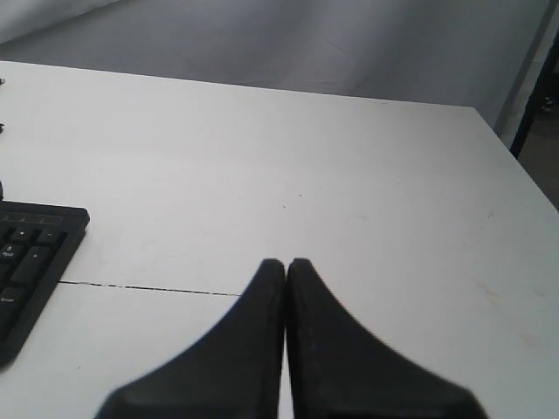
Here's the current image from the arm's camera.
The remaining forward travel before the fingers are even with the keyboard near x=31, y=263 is 6.6 in.
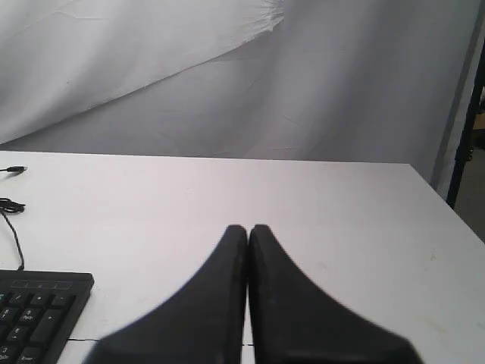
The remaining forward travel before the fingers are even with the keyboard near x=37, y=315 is 6.3 in.
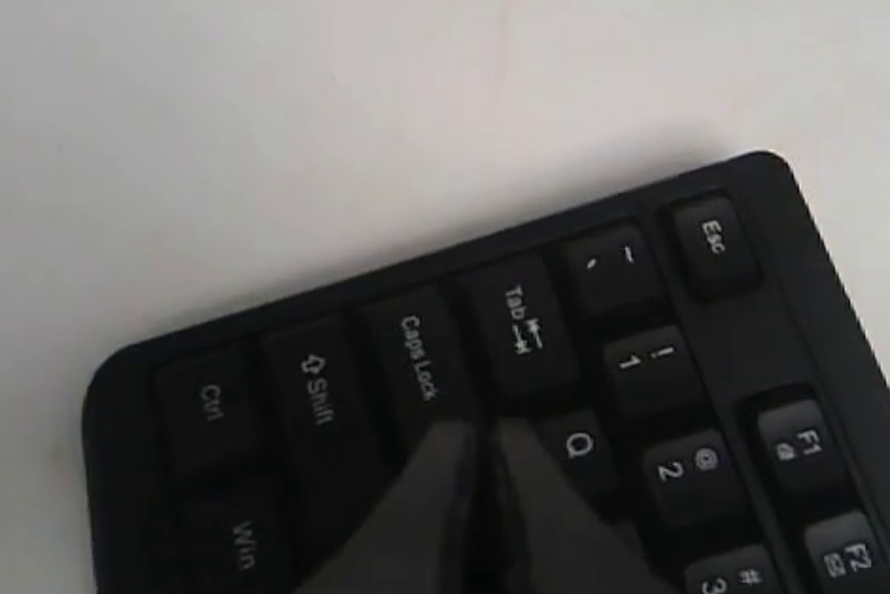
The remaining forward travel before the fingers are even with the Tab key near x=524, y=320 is 2.0 in.
